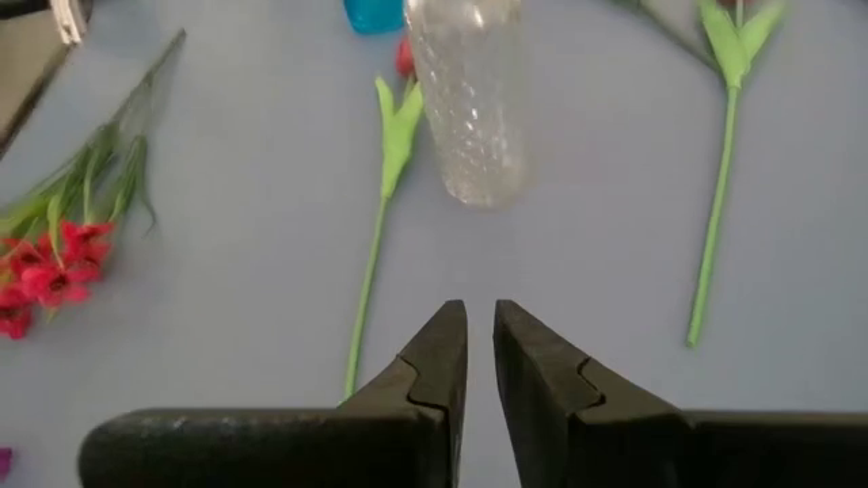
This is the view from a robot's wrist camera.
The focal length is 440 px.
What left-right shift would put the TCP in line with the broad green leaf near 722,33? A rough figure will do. It comes to 0.19 m right.
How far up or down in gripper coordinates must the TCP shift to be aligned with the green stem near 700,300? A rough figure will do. It's 0.04 m down in the gripper's frame.
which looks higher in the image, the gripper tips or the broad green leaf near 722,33 In the image, the broad green leaf near 722,33 appears higher than the gripper tips.
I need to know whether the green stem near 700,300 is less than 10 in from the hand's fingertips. yes
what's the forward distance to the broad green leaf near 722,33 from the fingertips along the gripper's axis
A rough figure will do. Something like 0.24 m.
